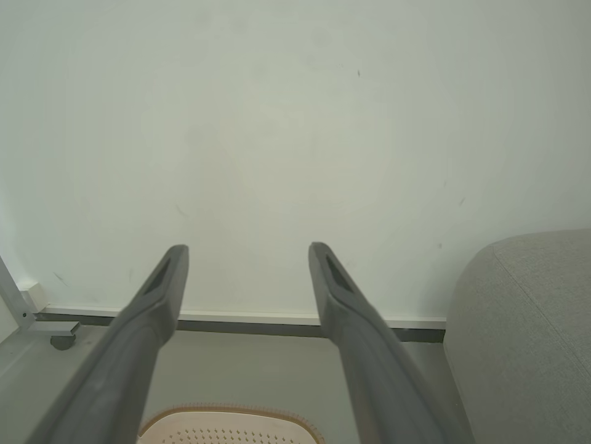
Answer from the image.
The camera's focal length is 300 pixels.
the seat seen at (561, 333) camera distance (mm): 334
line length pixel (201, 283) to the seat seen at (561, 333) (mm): 661
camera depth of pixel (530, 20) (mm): 475
